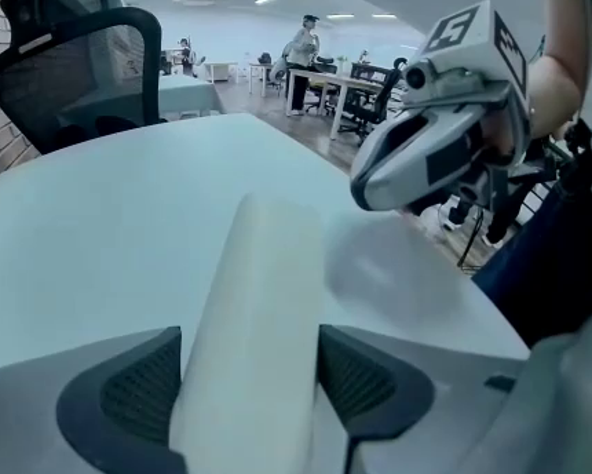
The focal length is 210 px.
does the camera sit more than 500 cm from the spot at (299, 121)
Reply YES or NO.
NO

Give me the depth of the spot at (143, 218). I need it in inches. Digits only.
6.2

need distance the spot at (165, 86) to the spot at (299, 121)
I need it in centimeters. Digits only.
250.2

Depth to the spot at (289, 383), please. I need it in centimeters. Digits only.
7.6

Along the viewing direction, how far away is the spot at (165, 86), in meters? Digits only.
0.810

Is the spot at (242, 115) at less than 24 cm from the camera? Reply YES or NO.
NO

